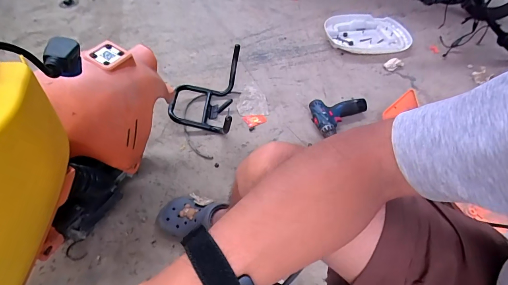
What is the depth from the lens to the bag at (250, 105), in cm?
96.9
